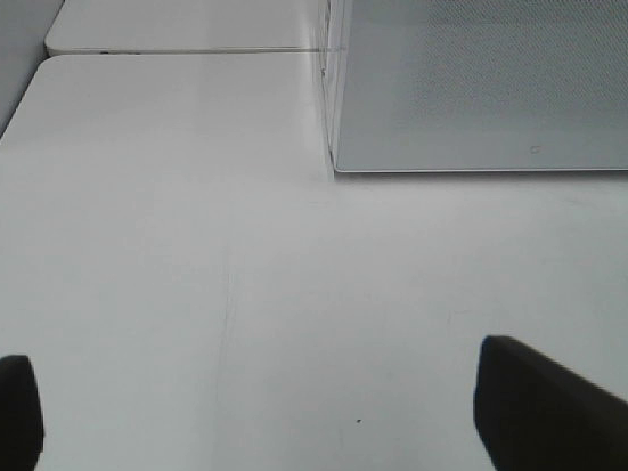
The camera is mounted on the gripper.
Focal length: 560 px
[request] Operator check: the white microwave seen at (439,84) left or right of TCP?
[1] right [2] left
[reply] 1
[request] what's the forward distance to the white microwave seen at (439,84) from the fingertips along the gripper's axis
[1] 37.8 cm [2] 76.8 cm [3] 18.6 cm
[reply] 1
